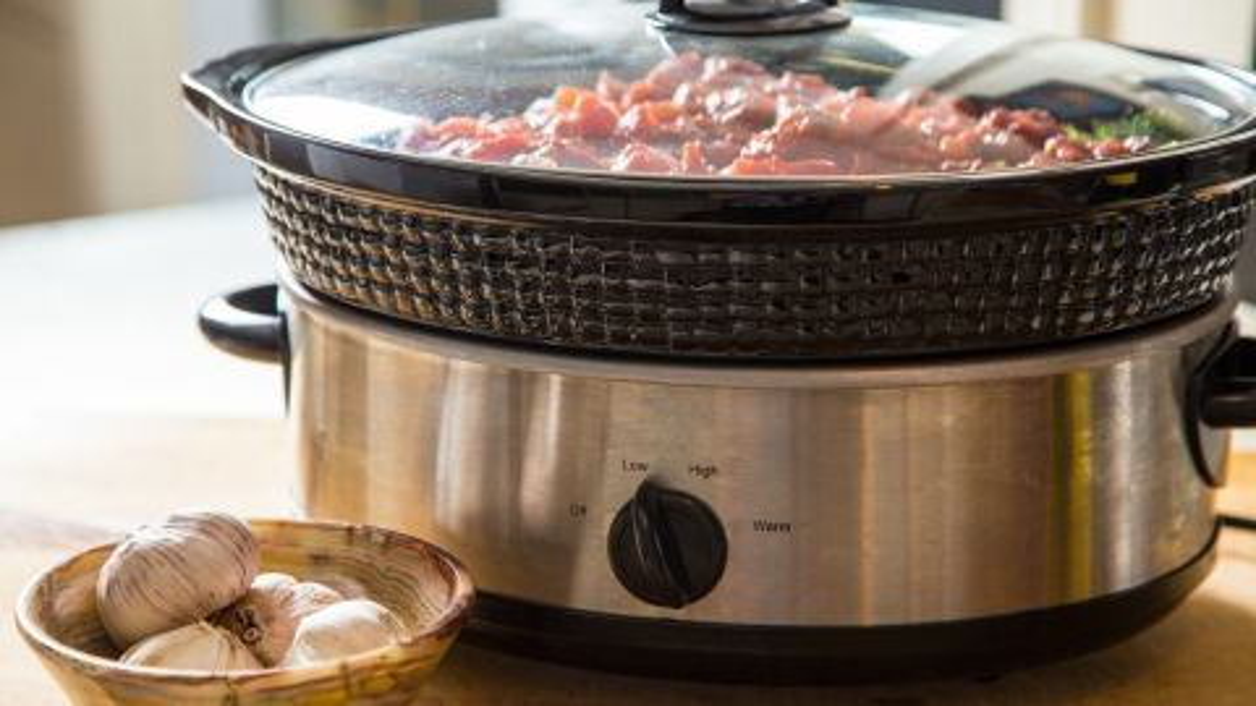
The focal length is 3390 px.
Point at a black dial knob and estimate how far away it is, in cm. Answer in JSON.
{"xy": [665, 547], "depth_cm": 109.5}
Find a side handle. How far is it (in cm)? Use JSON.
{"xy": [247, 322], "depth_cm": 128.8}
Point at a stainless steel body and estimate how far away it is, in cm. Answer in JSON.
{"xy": [765, 471], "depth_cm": 109.7}
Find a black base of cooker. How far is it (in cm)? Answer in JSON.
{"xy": [828, 641], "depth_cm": 111.1}
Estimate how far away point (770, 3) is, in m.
1.226
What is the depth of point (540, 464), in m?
1.122
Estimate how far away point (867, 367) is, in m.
1.090
